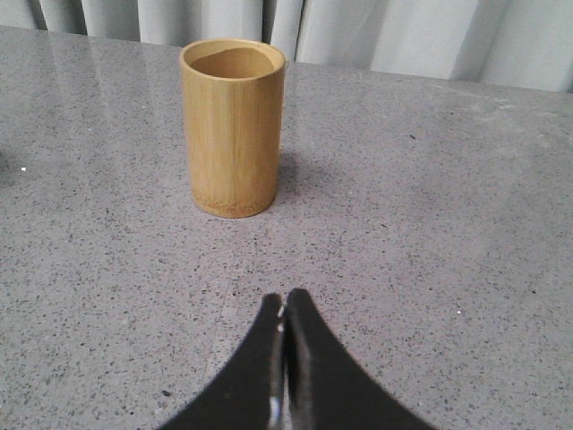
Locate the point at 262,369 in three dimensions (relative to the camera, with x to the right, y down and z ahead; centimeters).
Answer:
(-0.4, 2.9, 7.8)

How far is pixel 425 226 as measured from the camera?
0.400 m

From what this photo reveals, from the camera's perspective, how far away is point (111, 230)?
1.190ft

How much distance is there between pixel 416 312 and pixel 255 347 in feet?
0.864

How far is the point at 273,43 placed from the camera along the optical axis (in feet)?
2.197

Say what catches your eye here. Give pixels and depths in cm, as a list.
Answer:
- tan bamboo cylinder (234,126): 32.9 cm

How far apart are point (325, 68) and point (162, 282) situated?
45.4cm

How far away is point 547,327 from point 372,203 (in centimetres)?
17.0

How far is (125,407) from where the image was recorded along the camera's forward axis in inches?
9.99

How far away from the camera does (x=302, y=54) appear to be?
2.211 ft

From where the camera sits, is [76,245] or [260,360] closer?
[260,360]

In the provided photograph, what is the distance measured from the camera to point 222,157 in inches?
13.65

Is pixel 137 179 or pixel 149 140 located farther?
pixel 149 140

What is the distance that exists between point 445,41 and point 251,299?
0.510 m

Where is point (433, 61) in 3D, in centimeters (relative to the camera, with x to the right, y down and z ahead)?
(22.4, -21.4, 66.3)

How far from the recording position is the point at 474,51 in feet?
2.124

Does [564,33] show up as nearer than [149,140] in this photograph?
No

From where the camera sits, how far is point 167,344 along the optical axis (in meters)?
0.287
